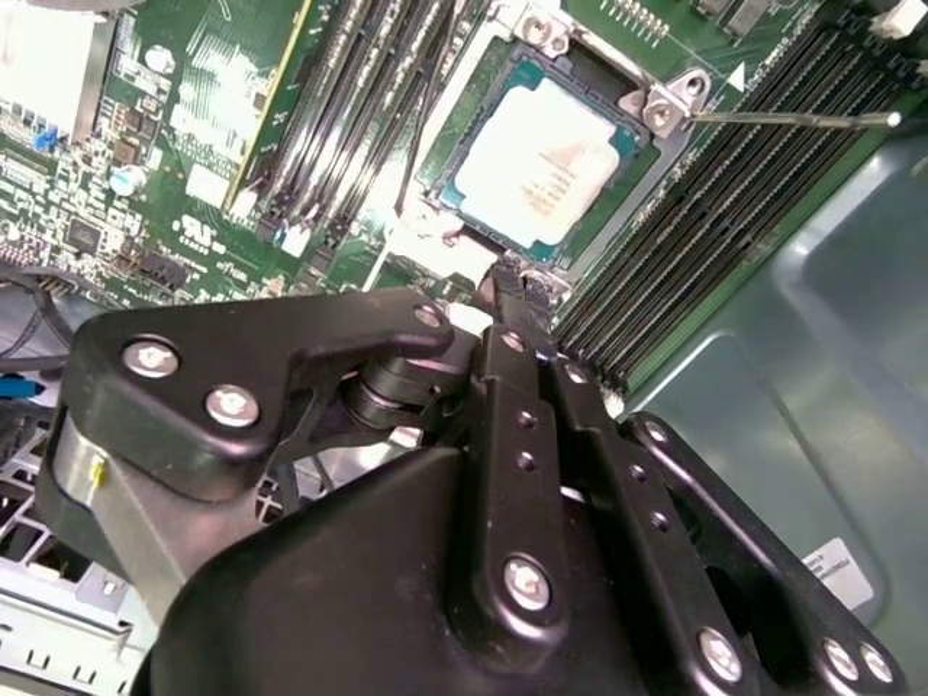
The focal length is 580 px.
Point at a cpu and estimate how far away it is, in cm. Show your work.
Pixel: (543, 155)
Endpoints: (495, 239), (588, 87)
Size in the image = √((588 - 495)² + (239 - 87)²) = 178 px
Actual size ≈ 5.7 cm
Distance = focal length · actual size / size in the image = 580 · 5.7 / 178 = 18.6 cm
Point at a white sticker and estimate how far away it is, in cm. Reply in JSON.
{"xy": [847, 570], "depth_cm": 13.3}
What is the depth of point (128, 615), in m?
0.214
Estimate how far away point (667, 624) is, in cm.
6.7
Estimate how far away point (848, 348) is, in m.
0.162
